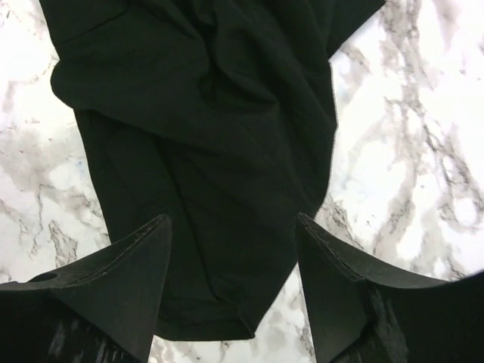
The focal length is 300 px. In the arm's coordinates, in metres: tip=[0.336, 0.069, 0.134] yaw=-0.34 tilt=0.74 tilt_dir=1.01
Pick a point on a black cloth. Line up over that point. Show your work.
Black cloth: pixel (200, 100)
Going straight down, the gripper lands at: (214, 192)
Gap right in the image: about -0.010 m
Gap up in the image: about 0.067 m
Image right, in the arm's axes = (cos(yaw), sin(yaw)) = (cos(-0.34), sin(-0.34)) = (0.943, -0.333)
Image up, in the arm's axes = (-sin(yaw), cos(yaw)) = (0.333, 0.943)
Move = gap right * image right + gap up * image up = -0.010 * (0.943, -0.333) + 0.067 * (0.333, 0.943) = (0.013, 0.067) m
Goal = tip + move = (0.336, 0.069) + (0.013, 0.067) = (0.349, 0.136) m
Length of the move = sqrt(0.013^2 + 0.067^2) = 0.068 m
Already lined up (within 0.02 m)? 0.068 >= 0.02, so no
